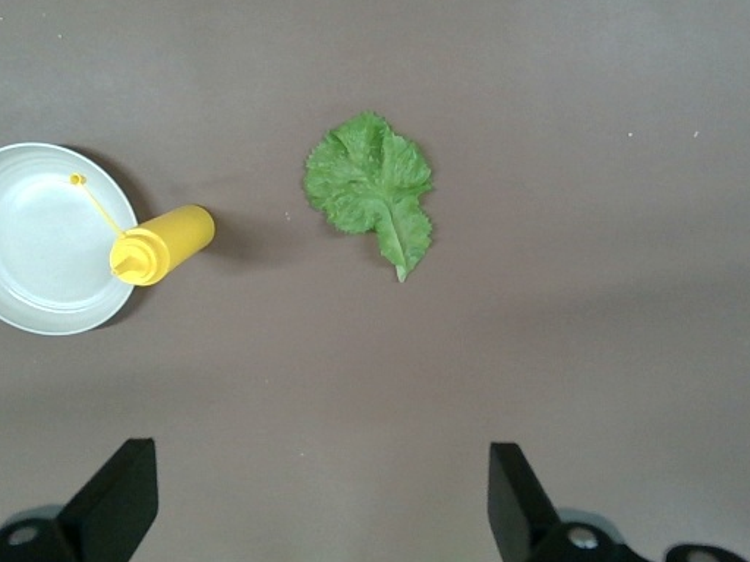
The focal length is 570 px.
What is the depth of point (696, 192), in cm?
57.1
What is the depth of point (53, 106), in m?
0.567
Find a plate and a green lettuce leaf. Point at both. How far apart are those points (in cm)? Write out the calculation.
Plate: pixel (28, 236), depth: about 59.1 cm
Green lettuce leaf: pixel (366, 180), depth: about 55.9 cm
Difference in the image plane: about 35.9 cm
Depth difference = 59.1 - 55.9 = 3.2 cm
Distance = sqrt(difference in the image plane^2 + depth difference^2) = sqrt(35.9^2 + 3.2^2) = 36.0 cm
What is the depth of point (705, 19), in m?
0.537
